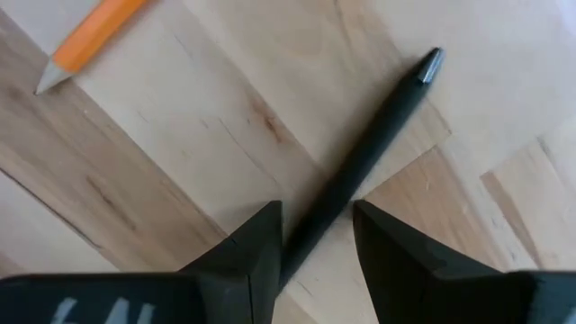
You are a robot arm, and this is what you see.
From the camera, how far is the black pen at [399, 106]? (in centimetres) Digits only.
9.5
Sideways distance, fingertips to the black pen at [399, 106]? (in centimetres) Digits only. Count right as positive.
2.4
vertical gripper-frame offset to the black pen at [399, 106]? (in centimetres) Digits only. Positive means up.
3.9
